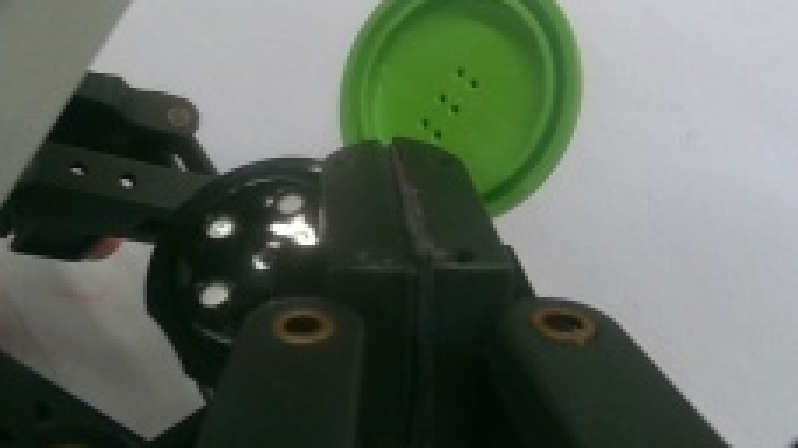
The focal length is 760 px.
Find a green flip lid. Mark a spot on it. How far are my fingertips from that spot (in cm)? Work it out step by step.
Where the fingertips would meet: pixel (377, 204), depth ≈ 11.2 cm
Green flip lid: pixel (470, 71), depth ≈ 12.1 cm
Ahead = object depth - fingertip depth = 12.1 - 11.2 = 0.9 cm
Right of the fingertips ≈ 1.6 cm
Down from the fingertips ≈ -2.1 cm
Straight-line distance = √(ahead² + right² + down²) = √(0.9² + 1.6² + (-2.1)²) = 2.8 cm
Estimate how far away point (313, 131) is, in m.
0.263
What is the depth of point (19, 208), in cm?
14.0
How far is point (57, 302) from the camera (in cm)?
24.1
